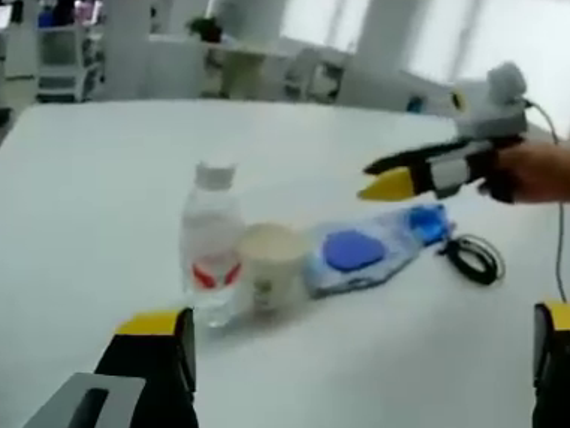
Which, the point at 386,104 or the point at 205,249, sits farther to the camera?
the point at 386,104

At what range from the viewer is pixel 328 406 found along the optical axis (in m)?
0.26

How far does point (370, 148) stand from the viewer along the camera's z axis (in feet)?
3.05

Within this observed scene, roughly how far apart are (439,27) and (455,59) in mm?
361

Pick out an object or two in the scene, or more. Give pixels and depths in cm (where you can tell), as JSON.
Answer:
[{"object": "black coiled cable", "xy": [475, 258]}, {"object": "blue wipes pack", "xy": [362, 253], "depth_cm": 45.6}, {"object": "white paper cup", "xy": [271, 265], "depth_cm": 31.6}, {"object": "white table", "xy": [71, 181]}, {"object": "clear water bottle", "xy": [205, 258]}]

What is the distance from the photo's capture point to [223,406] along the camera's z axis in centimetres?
24.8

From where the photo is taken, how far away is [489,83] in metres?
0.24

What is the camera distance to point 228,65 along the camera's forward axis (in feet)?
13.13

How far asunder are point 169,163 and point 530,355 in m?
0.70

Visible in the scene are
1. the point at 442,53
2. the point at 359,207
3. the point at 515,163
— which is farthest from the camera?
the point at 442,53

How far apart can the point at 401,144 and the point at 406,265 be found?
2.281ft

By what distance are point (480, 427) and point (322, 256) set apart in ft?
1.00

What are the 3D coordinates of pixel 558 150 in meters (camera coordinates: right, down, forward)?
(0.261, -0.056, 0.219)

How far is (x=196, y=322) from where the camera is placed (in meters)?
0.32

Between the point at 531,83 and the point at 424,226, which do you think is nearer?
the point at 424,226

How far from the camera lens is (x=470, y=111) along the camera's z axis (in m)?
0.26

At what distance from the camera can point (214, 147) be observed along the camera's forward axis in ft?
2.35

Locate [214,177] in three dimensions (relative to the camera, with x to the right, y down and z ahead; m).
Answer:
(-0.055, -0.027, 0.243)
